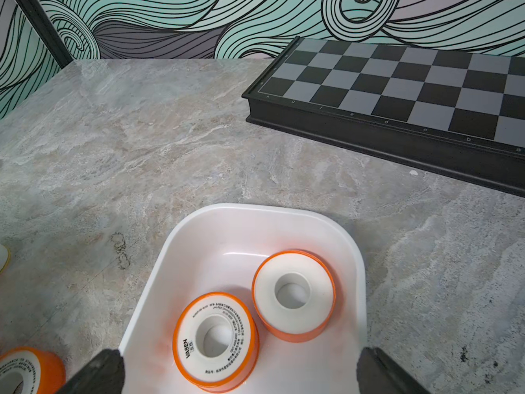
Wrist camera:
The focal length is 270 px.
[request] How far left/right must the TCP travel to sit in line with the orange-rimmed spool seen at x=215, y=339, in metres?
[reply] left by 0.019
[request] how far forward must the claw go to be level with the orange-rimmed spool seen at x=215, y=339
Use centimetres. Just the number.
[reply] 9.7
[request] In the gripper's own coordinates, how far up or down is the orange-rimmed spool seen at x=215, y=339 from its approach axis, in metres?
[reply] down by 0.108
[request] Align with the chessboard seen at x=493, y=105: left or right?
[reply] right
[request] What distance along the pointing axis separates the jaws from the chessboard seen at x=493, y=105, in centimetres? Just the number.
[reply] 25.2
